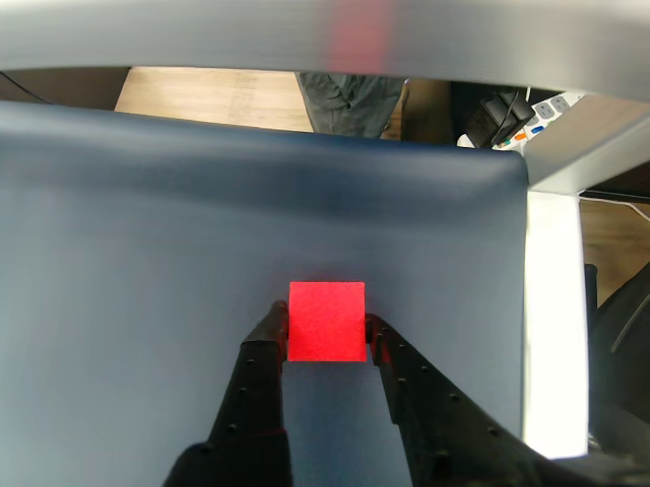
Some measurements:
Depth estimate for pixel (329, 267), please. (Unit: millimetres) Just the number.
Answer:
168
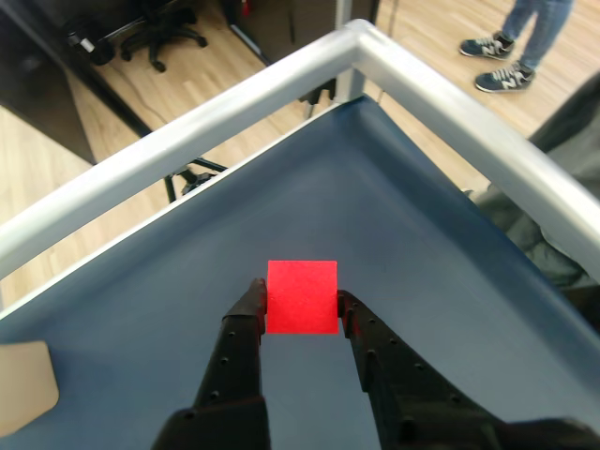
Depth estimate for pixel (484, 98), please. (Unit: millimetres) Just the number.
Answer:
1015
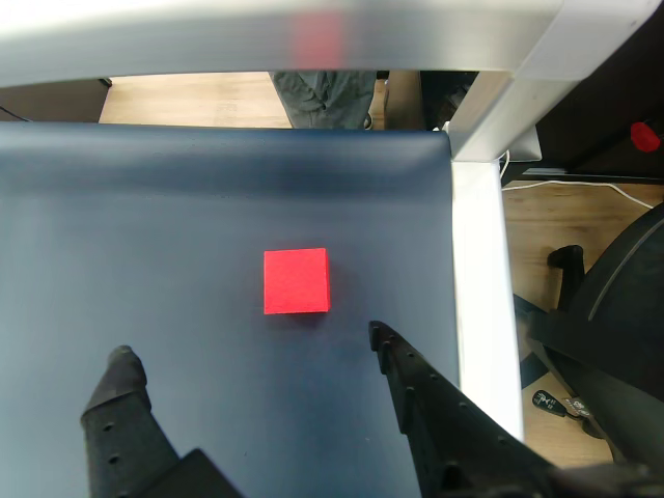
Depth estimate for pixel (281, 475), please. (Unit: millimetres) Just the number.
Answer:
163
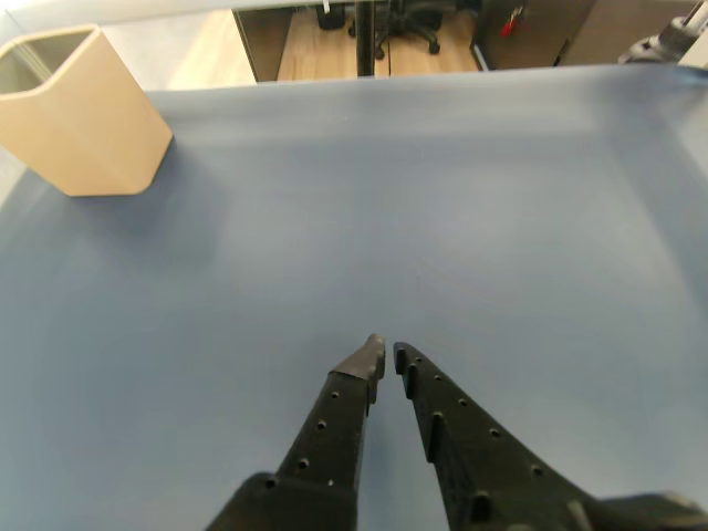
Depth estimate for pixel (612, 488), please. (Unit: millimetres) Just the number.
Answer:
136
